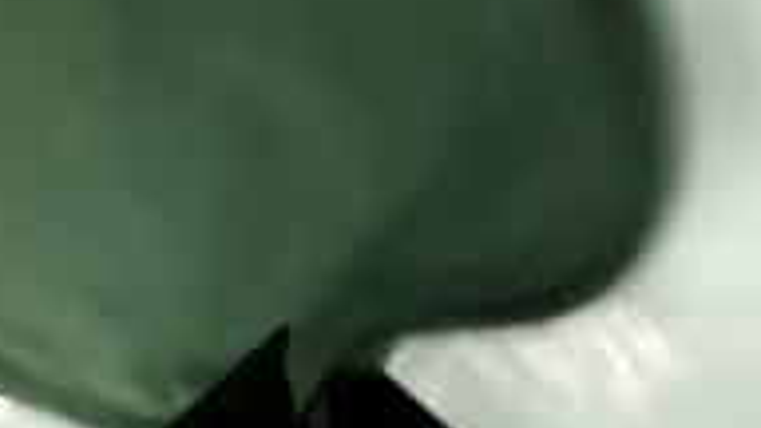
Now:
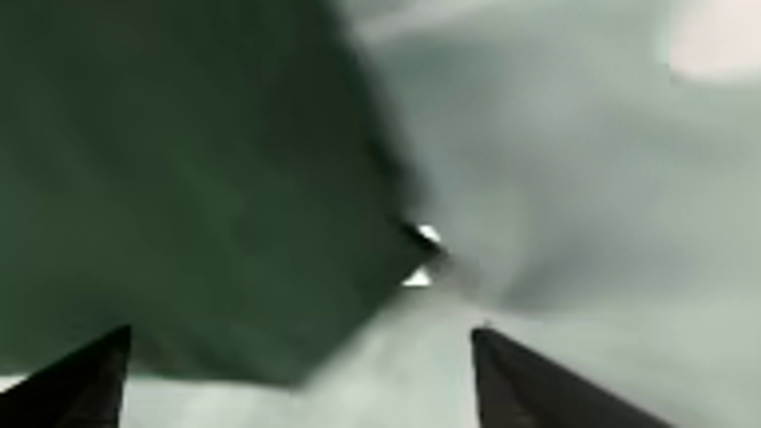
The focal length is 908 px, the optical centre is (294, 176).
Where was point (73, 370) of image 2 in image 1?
on the gripper
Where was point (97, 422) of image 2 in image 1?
on the gripper
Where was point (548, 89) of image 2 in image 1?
out of view
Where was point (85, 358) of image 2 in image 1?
on the gripper
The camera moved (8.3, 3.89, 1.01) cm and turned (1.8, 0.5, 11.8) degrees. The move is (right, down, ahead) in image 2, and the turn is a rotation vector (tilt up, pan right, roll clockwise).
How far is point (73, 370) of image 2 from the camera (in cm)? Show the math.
Same point in image 1: it moves with the camera, so can't triangulate
Depth ≈ 16.6 cm
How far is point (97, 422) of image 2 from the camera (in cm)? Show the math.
Same point in image 1: it moves with the camera, so can't triangulate
Depth ≈ 16.9 cm
